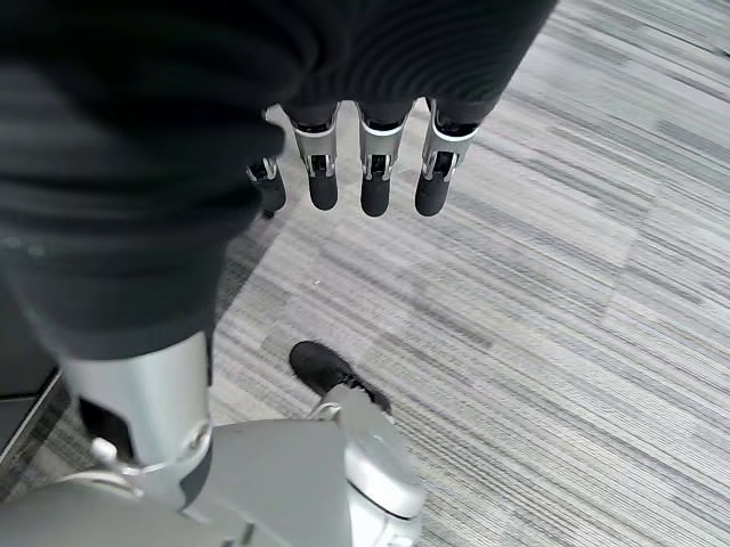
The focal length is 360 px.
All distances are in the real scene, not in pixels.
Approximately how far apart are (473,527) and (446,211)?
18.90 inches

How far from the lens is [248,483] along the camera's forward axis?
15.0 centimetres

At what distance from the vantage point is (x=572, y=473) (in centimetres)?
51.0

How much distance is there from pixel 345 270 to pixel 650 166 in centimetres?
55.1

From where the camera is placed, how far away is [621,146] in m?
0.618

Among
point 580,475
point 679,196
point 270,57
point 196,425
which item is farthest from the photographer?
point 679,196

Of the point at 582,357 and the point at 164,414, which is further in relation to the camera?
the point at 582,357

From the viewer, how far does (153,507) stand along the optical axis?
0.104m

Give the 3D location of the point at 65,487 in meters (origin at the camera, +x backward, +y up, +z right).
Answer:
(-0.103, -0.058, -0.083)

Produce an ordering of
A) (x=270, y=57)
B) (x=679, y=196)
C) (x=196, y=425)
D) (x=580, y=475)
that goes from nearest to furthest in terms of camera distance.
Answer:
(x=270, y=57) → (x=196, y=425) → (x=580, y=475) → (x=679, y=196)

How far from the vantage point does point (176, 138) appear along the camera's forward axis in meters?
0.053

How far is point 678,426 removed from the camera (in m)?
0.516

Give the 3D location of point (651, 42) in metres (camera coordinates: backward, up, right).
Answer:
(-0.658, 0.466, 0.570)

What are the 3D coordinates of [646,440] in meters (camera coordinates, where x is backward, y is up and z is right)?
(-0.514, -0.219, 0.431)

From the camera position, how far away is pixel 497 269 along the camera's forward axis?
1.907ft

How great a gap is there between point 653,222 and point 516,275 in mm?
245

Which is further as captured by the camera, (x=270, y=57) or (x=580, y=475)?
(x=580, y=475)

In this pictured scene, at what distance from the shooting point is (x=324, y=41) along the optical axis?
0.200 feet

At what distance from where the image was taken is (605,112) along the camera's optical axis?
633 mm

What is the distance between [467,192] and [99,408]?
62.9cm

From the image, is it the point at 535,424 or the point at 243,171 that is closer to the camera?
the point at 243,171

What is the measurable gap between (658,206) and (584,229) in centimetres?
13.2

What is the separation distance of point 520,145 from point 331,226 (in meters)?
0.362
